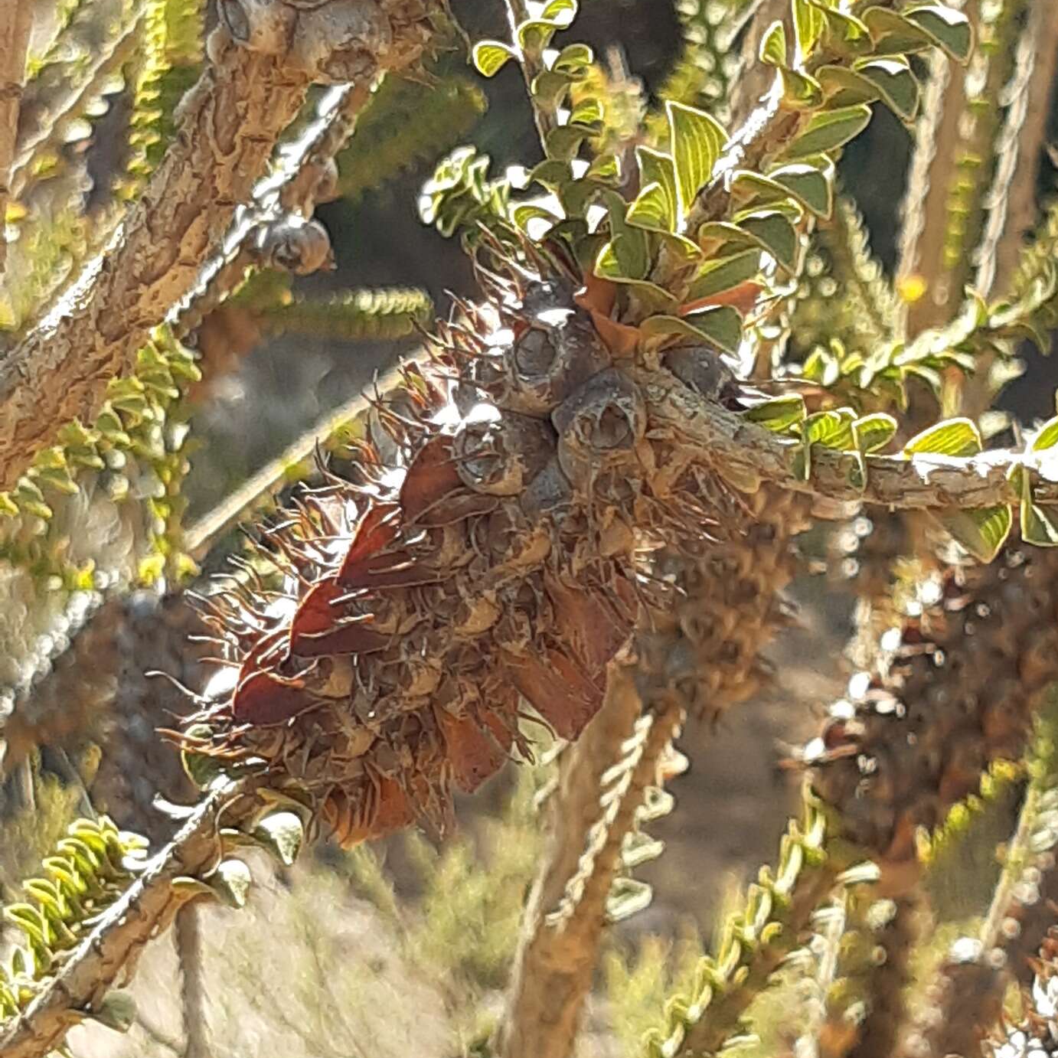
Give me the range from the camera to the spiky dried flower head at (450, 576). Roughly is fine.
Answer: 8 inches
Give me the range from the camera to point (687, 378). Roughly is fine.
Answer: 8 inches
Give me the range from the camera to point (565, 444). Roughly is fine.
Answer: 8 inches
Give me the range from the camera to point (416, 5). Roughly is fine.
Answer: 8 inches
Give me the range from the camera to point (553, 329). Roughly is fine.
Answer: 8 inches
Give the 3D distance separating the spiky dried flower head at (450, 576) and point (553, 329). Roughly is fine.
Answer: 1 inch
